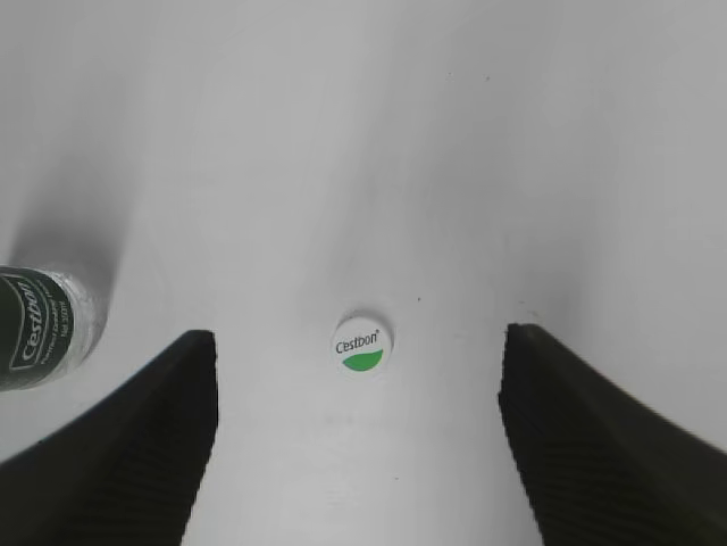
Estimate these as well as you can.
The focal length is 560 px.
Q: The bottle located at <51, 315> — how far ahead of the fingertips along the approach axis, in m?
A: That'd be 0.115m.
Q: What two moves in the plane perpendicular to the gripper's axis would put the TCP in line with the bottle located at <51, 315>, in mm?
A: Shift 132mm to the left and 53mm down.
